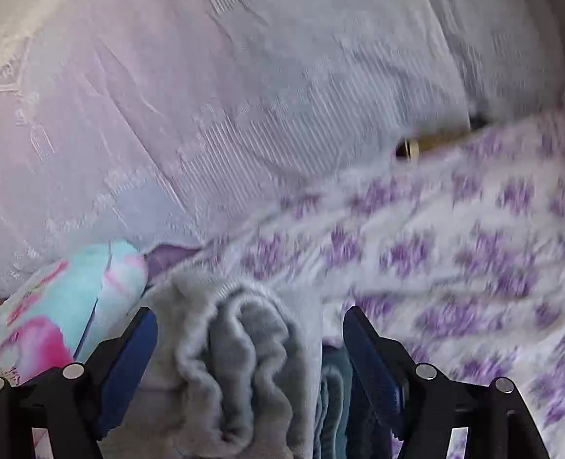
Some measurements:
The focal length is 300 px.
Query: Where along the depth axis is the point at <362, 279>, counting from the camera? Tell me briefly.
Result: Along the camera's viewing axis, the point at <362, 279> is 11.7 inches out.
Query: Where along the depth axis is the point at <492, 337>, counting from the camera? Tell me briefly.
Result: Along the camera's viewing axis, the point at <492, 337> is 8.1 inches out.
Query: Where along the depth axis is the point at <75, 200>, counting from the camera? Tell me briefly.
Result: Along the camera's viewing axis, the point at <75, 200> is 18.5 inches out.
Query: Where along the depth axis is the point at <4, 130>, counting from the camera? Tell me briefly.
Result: Along the camera's viewing axis, the point at <4, 130> is 15.6 inches out.
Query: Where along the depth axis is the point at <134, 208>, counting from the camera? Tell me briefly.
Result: Along the camera's viewing axis, the point at <134, 208> is 18.7 inches out.
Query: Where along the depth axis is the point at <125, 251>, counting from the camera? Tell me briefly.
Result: Along the camera's viewing axis, the point at <125, 251> is 19.4 inches out.
